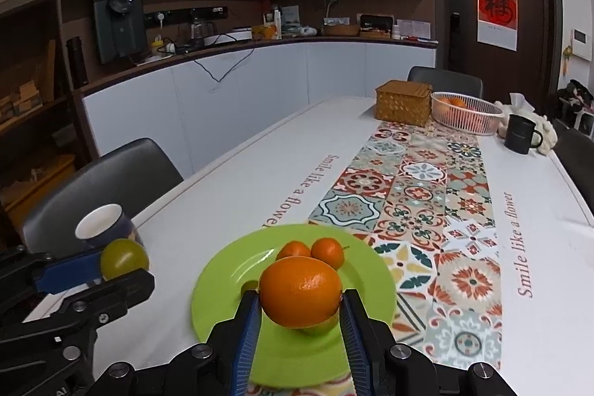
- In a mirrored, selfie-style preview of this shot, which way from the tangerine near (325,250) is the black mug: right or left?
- left
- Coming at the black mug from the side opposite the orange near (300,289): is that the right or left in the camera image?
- right
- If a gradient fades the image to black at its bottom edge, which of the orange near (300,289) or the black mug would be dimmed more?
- the orange
